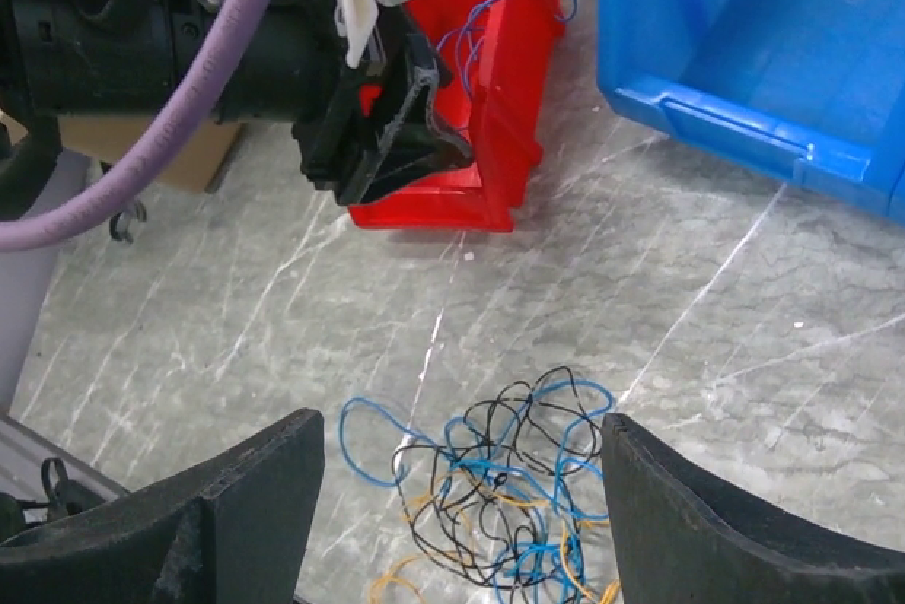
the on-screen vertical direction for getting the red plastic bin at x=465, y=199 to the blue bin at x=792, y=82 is up
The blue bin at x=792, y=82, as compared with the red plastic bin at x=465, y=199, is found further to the right in the image.
